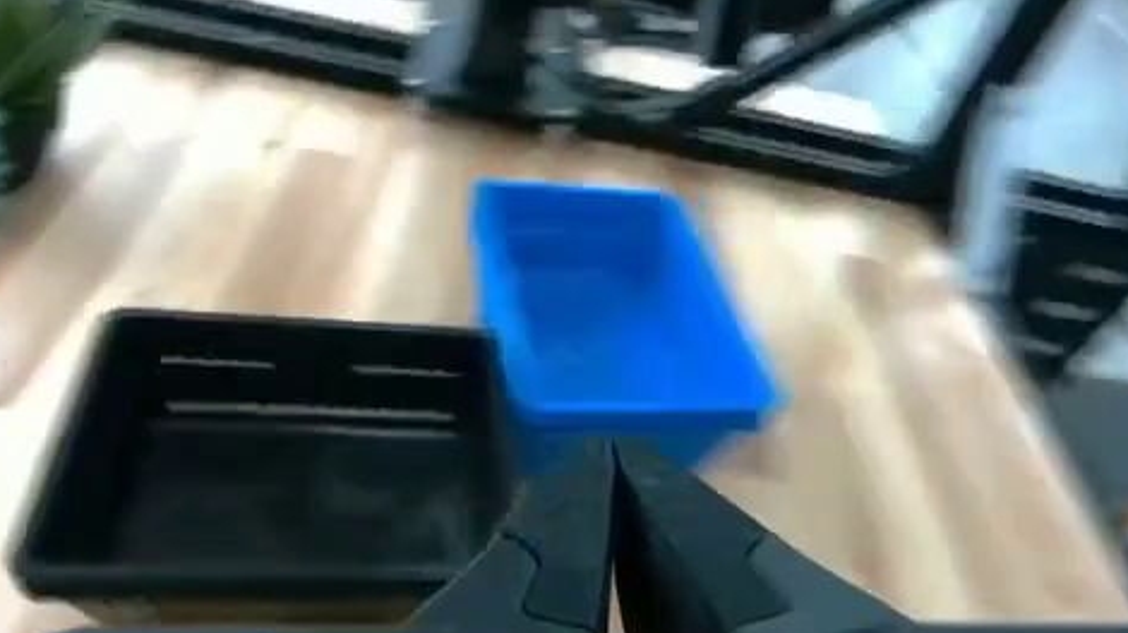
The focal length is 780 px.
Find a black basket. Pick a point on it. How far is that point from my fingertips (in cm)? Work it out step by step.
Where the fingertips would meet: at (622, 472), depth ≈ 11.0 cm
Black basket: at (282, 485), depth ≈ 32.6 cm
Forward = object depth − fingertip depth = 32.6 − 11.0 = 21.6 cm
Right of the fingertips ≈ -12.3 cm
Down from the fingertips ≈ 4.3 cm
Total distance = √(forward² + right² + down²) = √(21.6² + (-12.3)² + 4.3²) = 25.2 cm
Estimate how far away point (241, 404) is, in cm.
34.1
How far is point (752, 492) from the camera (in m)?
0.38
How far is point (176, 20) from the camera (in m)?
0.57
